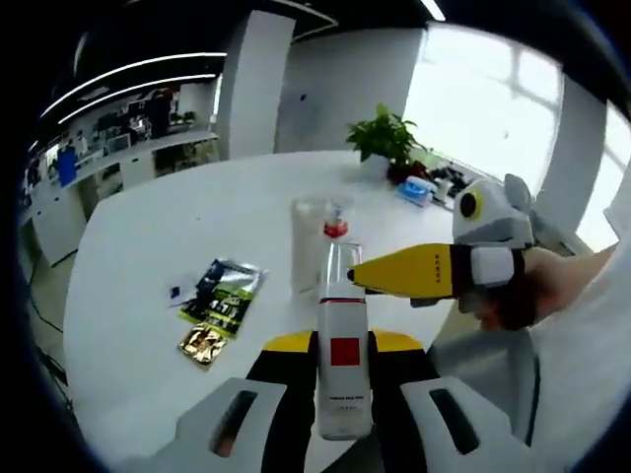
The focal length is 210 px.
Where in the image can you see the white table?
(138,256)

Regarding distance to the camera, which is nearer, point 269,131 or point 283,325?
point 283,325

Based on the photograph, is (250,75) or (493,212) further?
(250,75)

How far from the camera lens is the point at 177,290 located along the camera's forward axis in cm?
29.4

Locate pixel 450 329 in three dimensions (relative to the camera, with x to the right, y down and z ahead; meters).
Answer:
(0.212, 0.160, 0.320)

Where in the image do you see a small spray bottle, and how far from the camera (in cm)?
(336, 225), 30.3 cm

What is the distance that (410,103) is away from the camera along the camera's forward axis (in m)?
1.817

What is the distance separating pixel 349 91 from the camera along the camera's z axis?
2.163m

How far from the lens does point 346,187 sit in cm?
82.3

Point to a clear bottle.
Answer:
(343, 370)

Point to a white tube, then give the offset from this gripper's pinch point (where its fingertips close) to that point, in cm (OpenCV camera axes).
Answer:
[308, 241], offset (-3.2, -5.2, 14.3)

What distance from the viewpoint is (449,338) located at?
0.297m

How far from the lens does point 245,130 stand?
2.253 metres

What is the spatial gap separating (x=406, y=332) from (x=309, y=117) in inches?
123.65

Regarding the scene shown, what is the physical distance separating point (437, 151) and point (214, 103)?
4.834 metres

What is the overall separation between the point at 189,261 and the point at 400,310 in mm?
431

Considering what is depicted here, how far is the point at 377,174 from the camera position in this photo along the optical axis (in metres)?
0.985

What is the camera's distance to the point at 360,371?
0.307 feet

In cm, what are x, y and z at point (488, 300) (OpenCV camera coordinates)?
(12.2, 4.5, 12.9)

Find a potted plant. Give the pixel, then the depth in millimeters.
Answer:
(385, 138), 855 millimeters

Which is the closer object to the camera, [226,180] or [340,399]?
[340,399]

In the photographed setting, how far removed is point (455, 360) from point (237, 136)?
2.879 m
